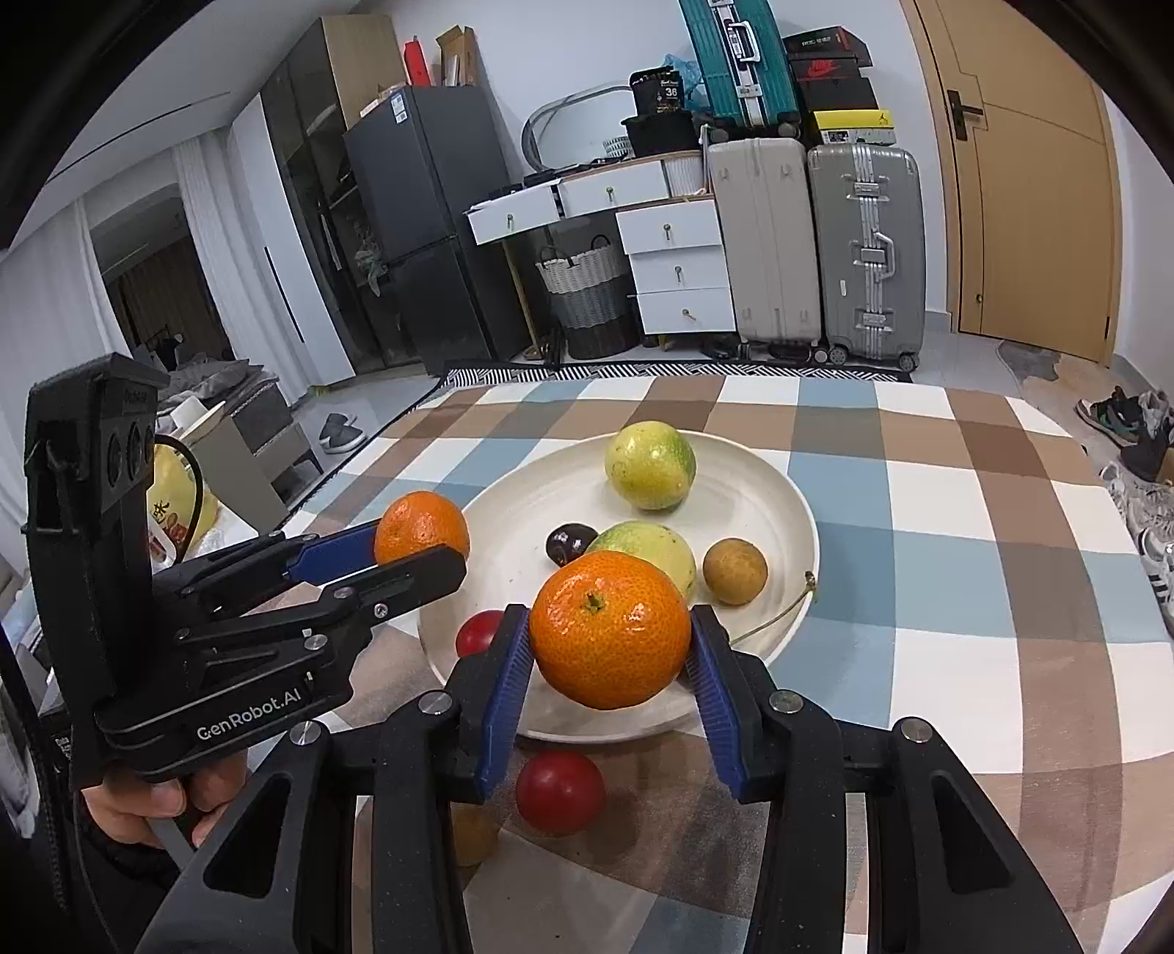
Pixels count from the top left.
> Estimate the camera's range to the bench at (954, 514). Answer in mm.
about 198 mm
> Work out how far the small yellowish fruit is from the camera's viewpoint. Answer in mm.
about 121 mm
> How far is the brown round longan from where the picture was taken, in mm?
about 180 mm
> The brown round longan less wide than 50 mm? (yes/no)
yes
